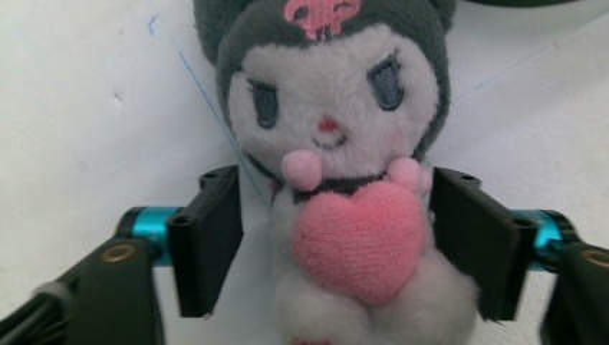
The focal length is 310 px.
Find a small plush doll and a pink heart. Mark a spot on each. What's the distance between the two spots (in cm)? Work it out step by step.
Small plush doll: at (331, 65), depth ≈ 6.8 cm
Pink heart: at (358, 240), depth ≈ 6.4 cm
Offset across the image ≈ 3.8 cm
Depth offset = 6.8 - 6.4 = 0.4 cm
Distance = sqrt(offset across the image^2 + depth offset^2) = sqrt(3.8^2 + 0.4^2) = 3.8 cm
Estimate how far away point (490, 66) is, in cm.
11.7
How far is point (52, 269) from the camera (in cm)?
12.9
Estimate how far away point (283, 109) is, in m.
0.072
